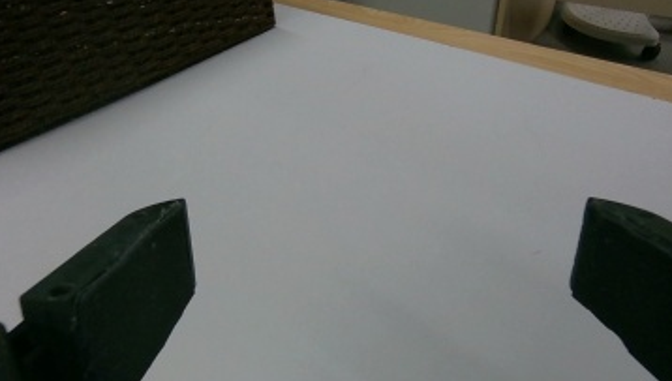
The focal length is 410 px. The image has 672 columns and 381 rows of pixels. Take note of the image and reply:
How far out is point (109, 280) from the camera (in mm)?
66

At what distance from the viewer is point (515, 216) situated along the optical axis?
0.265 m

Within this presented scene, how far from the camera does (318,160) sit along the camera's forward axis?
0.326 meters

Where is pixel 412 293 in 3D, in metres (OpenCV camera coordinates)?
(0.043, 0.059, 0.231)

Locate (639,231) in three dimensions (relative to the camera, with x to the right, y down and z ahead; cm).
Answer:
(5.6, 0.8, 7.4)

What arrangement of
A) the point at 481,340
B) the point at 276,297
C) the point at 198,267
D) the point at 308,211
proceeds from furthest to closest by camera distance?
the point at 308,211 → the point at 198,267 → the point at 276,297 → the point at 481,340

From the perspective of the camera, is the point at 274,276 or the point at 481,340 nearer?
the point at 481,340

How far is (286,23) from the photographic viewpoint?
543mm

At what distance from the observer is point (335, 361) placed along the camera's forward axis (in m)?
0.207

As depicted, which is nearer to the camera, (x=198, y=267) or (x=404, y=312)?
(x=404, y=312)

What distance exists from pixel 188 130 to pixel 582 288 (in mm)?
352

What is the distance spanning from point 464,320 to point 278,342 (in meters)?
0.099

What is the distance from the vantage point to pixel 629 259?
75mm

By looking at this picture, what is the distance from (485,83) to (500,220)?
0.584 feet

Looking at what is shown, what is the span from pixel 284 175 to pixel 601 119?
0.264m

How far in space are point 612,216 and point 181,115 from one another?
1.261ft

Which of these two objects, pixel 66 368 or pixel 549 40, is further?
pixel 549 40

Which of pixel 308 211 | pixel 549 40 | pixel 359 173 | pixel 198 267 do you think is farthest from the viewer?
pixel 549 40

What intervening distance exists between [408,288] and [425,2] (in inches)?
59.95

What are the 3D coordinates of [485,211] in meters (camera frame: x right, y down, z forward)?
(0.100, 0.014, 0.271)

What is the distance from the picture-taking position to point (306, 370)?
0.205 metres

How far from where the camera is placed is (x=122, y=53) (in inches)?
16.12

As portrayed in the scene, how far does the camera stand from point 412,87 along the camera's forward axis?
1.298ft
